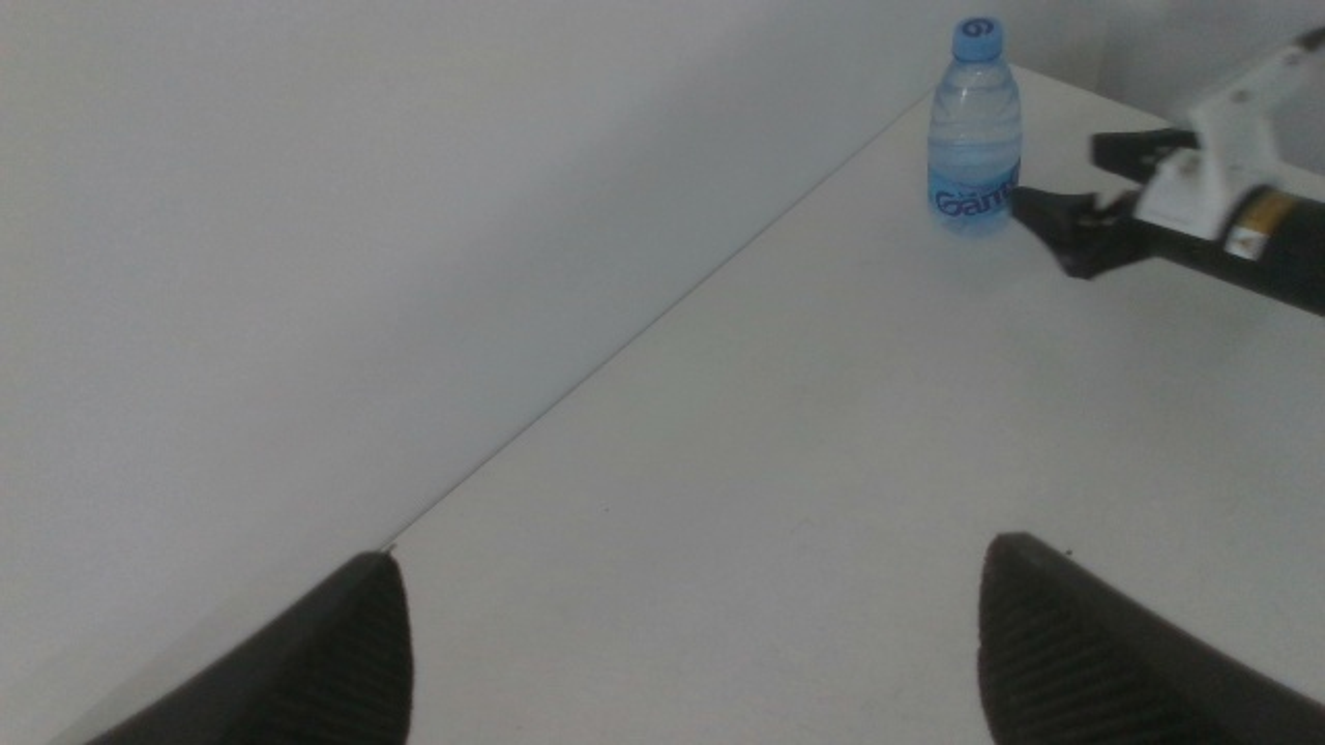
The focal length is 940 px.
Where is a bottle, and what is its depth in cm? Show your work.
Position in the image: (978, 96)
Edges: (930, 126), (1019, 126)
Size in pixels = 1019 - 930 = 89 px
Actual size ≈ 6.2 cm
Depth = focal length · actual size / size in pixels = 940 · 6.2 / 89 = 65.5 cm
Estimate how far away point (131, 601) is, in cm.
56.3
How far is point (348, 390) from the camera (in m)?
0.591
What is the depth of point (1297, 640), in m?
0.494
